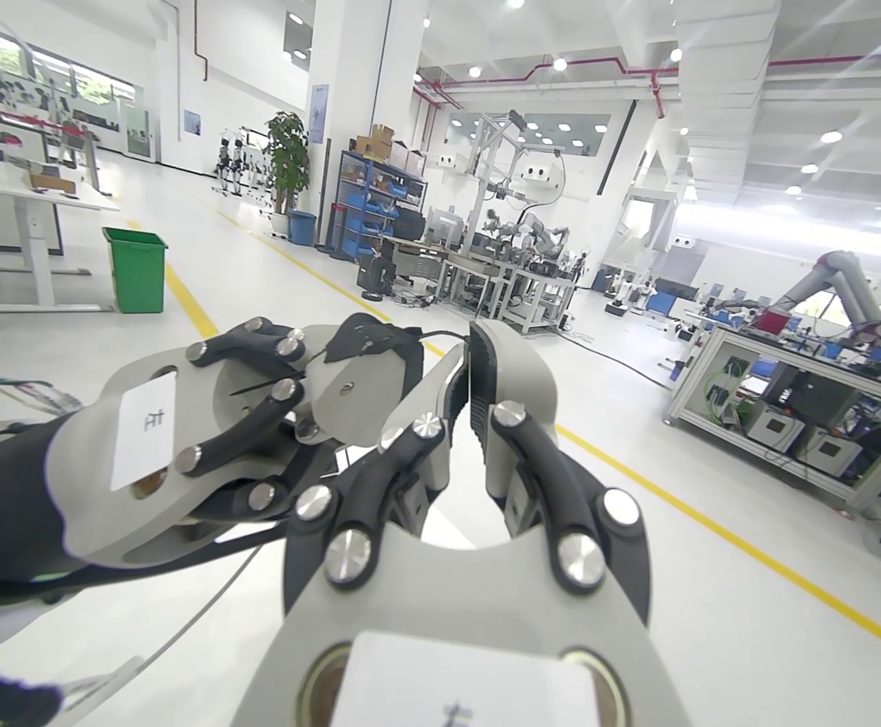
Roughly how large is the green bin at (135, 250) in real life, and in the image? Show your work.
True size ≈ 53.6 cm
Opposite edges: (134, 230), (134, 312)
Size in the image = 312 − 230 = 82 px
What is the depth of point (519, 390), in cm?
9.7
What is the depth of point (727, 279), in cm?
580.3
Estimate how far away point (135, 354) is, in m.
1.586
